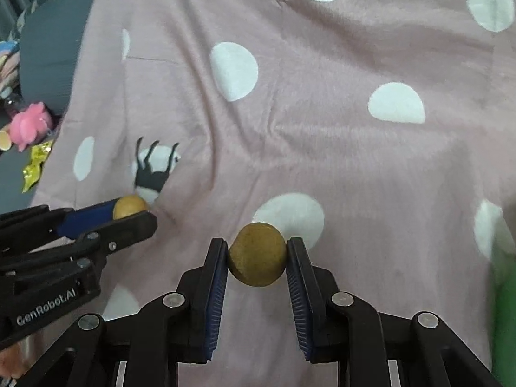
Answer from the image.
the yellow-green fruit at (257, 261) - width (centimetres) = 2.3
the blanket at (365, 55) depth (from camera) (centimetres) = 29.0
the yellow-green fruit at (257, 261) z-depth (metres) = 0.109
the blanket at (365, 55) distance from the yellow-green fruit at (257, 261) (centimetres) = 27.6
